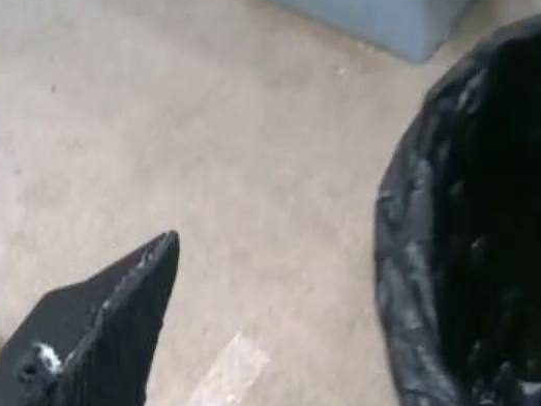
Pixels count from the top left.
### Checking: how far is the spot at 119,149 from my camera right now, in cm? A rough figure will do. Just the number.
71

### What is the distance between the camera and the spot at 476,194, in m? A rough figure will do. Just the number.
0.31

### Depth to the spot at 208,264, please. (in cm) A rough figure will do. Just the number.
57

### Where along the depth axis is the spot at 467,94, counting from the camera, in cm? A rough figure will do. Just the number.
26

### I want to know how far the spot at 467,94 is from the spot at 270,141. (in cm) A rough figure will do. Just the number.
41

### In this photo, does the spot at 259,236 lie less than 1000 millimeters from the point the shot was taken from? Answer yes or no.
Yes

